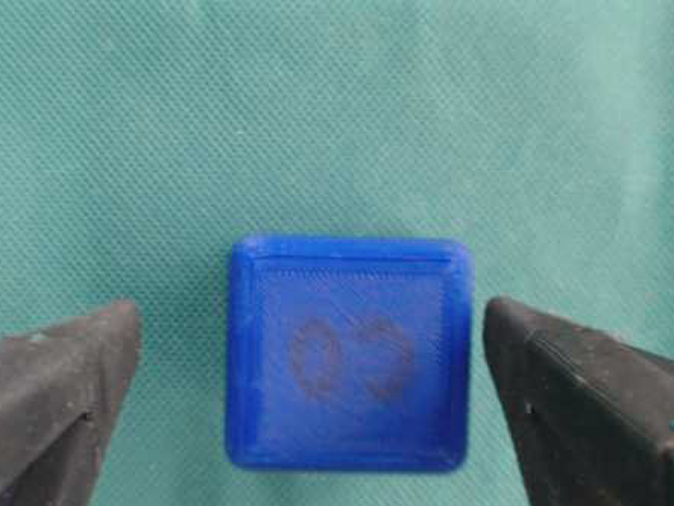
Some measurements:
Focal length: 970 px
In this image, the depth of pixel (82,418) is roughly 13.8 cm.
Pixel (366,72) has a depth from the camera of 19.7 cm.
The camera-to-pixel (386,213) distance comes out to 19.7 cm.
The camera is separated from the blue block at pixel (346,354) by 15.3 cm.
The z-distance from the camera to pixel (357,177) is 19.7 cm.
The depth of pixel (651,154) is 20.2 cm.
